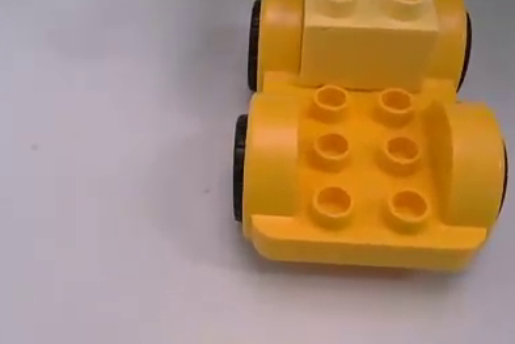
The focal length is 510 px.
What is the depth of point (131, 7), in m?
0.19
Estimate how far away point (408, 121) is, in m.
0.13
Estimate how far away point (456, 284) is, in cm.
12.7
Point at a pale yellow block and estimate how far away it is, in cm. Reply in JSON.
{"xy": [368, 21], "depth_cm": 12.2}
